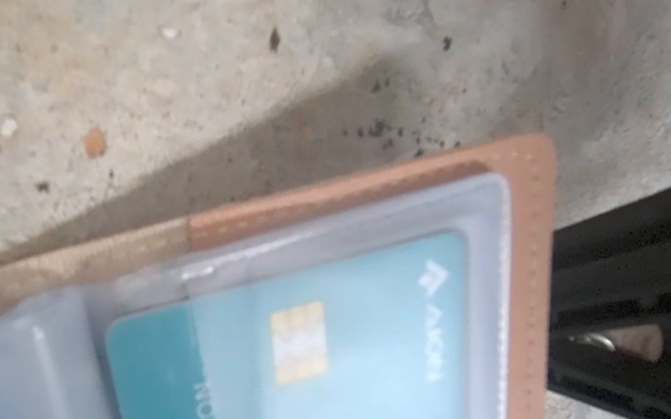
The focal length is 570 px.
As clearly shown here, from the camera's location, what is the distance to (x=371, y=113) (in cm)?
12.0

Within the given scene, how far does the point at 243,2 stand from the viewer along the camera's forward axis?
3.77 inches

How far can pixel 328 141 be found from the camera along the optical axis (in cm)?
11.1

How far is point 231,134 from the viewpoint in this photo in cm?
9.5

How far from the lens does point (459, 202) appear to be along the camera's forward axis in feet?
0.328

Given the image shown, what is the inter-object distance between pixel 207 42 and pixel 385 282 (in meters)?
0.044

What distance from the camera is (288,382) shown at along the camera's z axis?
0.087 meters

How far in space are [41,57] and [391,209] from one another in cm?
5.5

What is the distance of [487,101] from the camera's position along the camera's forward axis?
149 millimetres

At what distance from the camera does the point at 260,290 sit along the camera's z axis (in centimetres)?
8.4

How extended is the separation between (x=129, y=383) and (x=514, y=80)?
4.57 inches

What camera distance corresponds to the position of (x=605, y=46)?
18.6 cm

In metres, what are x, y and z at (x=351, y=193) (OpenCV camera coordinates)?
(0.001, -0.002, 0.092)

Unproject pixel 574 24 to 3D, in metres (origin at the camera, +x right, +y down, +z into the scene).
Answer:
(0.054, -0.039, 0.174)

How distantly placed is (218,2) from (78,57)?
25 millimetres

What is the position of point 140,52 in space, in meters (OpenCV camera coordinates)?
(-0.028, -0.021, 0.082)
